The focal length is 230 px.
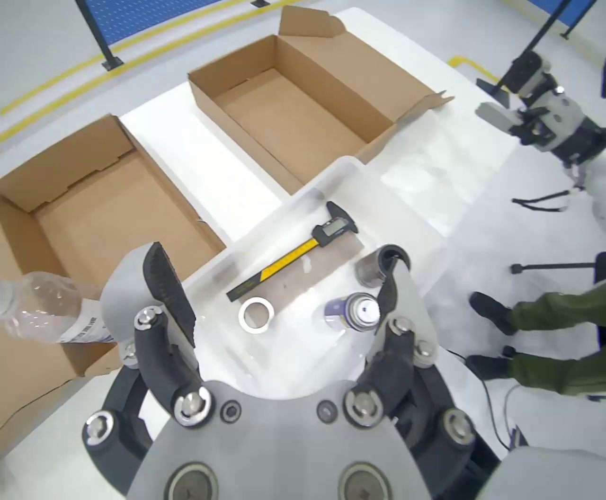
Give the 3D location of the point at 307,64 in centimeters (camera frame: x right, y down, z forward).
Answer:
(4.1, -37.4, 43.5)

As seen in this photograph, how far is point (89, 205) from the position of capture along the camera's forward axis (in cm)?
35.9

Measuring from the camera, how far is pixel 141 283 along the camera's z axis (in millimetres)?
92

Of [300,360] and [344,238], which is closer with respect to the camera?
[300,360]

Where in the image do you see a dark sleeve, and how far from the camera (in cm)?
[376, 267], 29.8 cm

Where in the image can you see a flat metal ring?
[256, 316]

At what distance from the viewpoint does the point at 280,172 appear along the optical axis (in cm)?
36.3

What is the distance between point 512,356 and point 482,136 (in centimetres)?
110.5

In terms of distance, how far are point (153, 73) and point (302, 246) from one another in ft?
6.866

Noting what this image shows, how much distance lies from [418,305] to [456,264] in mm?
1390

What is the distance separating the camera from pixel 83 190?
0.366 metres

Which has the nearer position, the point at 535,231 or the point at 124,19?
the point at 535,231

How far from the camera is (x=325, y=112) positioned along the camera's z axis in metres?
0.467

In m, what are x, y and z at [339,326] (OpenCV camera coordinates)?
(0.070, 0.098, 0.300)

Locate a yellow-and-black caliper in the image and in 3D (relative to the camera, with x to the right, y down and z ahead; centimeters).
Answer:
[292,257], at (0.9, 0.7, 35.3)

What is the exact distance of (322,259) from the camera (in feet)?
1.197

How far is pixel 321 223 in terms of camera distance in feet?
1.263

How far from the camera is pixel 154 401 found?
0.288 metres

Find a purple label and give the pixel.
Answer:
[336, 308]

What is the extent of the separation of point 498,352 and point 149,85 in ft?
8.881

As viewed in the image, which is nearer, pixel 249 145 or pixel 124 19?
pixel 249 145
